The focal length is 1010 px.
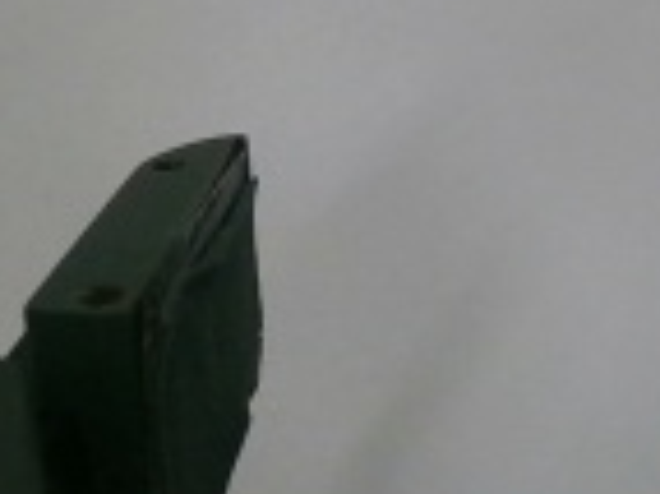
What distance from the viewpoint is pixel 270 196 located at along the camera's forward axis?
0.183m

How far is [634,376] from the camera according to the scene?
6.84 inches

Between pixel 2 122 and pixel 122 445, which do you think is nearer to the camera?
pixel 122 445

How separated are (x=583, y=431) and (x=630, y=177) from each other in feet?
0.162

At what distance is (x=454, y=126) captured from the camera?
18.8 centimetres

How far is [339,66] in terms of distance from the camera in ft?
0.628

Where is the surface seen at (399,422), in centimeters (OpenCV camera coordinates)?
(1.2, 3.0, 17.1)

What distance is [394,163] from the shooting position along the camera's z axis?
0.609ft

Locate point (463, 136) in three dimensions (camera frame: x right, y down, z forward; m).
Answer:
(0.026, -0.021, 0.188)

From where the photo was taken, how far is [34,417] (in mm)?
77

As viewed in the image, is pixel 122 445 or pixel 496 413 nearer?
pixel 122 445

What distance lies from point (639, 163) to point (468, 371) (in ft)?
0.174

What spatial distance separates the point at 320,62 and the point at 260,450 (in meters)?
0.073

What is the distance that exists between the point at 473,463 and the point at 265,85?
0.259 feet

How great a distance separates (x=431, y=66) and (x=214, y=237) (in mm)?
106

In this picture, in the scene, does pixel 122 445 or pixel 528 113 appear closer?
pixel 122 445

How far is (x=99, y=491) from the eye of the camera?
0.266 feet

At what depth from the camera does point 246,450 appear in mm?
169

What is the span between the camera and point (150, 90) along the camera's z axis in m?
0.189

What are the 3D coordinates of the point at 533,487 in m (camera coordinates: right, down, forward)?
(0.035, 0.041, 0.168)
